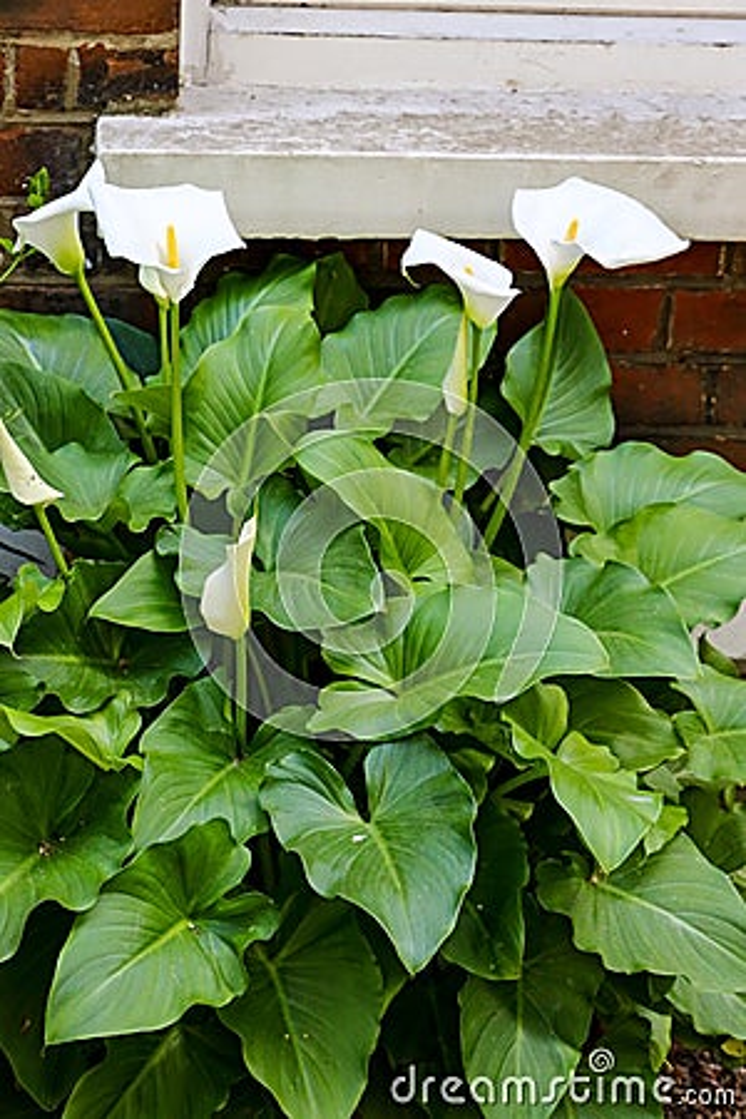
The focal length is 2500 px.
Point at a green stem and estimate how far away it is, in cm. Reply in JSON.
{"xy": [528, 419], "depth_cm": 226.7}
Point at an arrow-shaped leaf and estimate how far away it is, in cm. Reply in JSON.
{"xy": [381, 839], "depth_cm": 201.8}
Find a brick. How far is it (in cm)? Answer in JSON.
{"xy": [655, 269], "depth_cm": 243.9}
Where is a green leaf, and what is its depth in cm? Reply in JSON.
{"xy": [456, 657], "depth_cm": 208.6}
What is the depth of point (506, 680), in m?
2.042
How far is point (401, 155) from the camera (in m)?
2.308
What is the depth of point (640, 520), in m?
2.258
